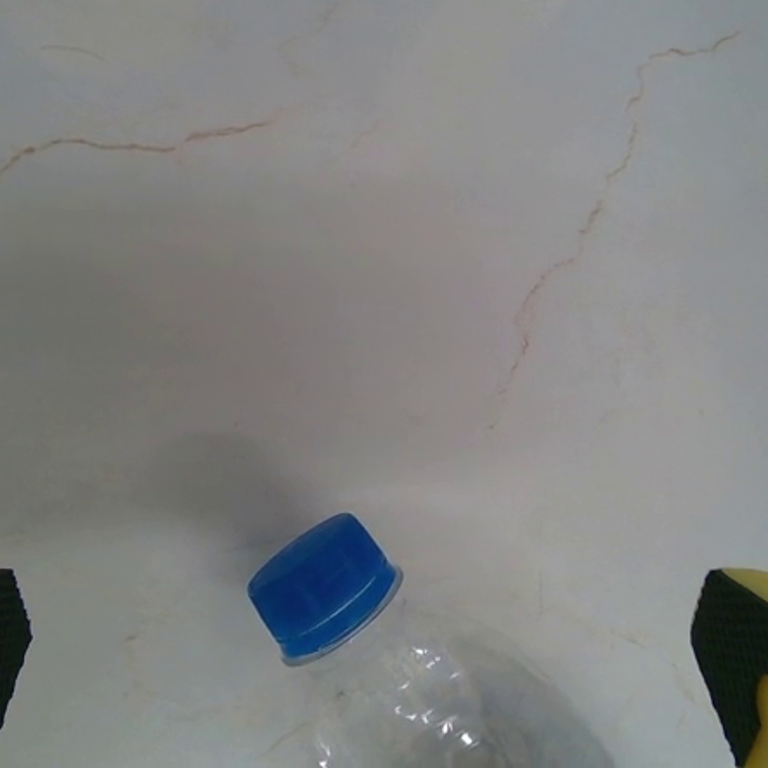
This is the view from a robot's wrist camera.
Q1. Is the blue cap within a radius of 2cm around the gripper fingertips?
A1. no

